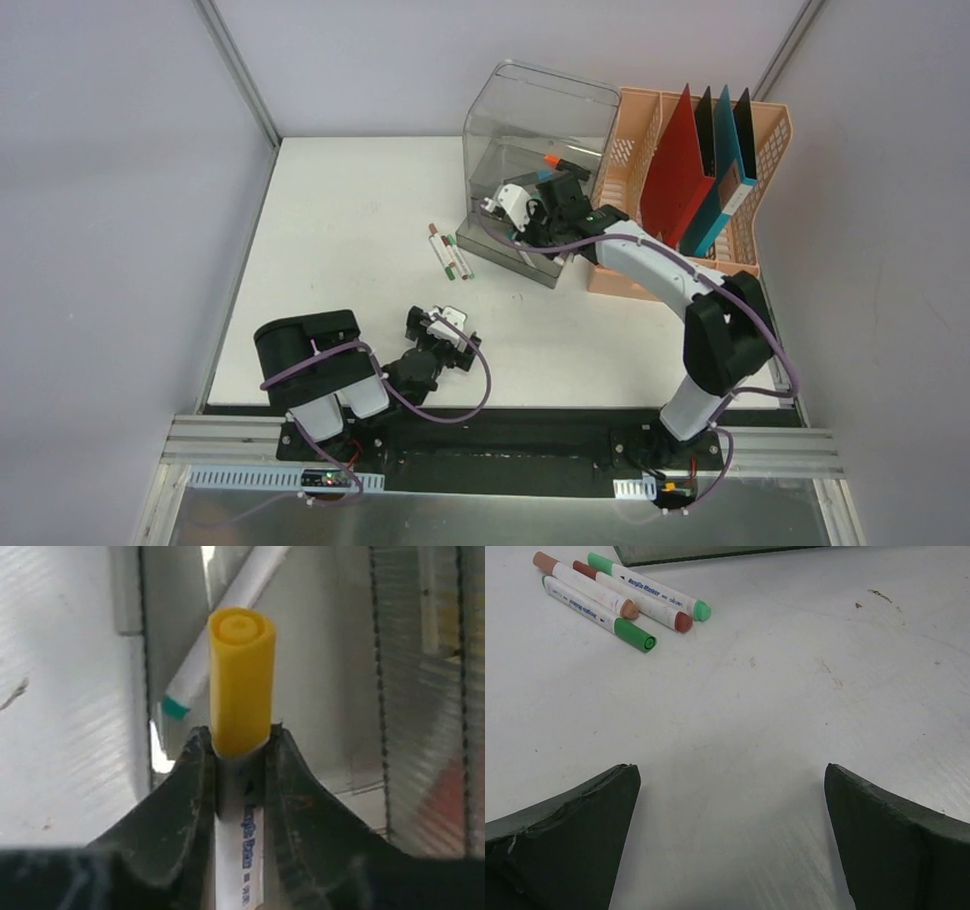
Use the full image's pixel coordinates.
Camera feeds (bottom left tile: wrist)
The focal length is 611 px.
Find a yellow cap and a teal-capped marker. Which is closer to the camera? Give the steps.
Yellow cap: at (239, 678), depth ≈ 11.1 cm
Teal-capped marker: at (257, 577), depth ≈ 23.5 cm
Depths: 11.1 < 23.5
Closer to the camera: yellow cap
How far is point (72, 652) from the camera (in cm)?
24.0
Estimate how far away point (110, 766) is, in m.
0.254
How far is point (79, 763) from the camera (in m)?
0.250
